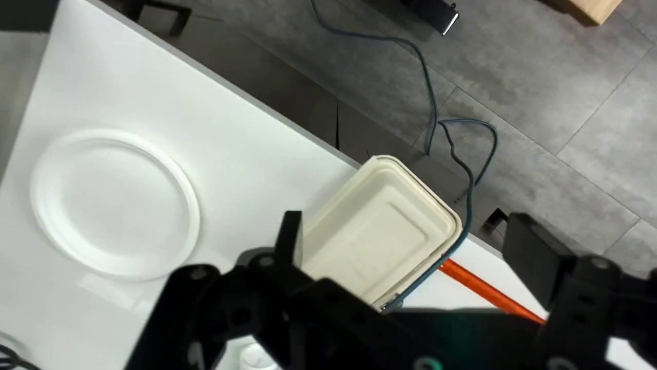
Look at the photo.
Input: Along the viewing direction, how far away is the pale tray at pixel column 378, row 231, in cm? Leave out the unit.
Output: 46.2
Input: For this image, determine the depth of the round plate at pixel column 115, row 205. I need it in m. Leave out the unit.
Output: 0.527
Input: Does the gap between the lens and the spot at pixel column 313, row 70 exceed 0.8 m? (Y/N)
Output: Y
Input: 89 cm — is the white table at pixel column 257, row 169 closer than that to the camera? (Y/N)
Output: Y
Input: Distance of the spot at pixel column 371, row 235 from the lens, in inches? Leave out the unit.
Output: 18.2
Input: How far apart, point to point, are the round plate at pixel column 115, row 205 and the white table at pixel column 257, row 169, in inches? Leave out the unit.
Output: 8.2
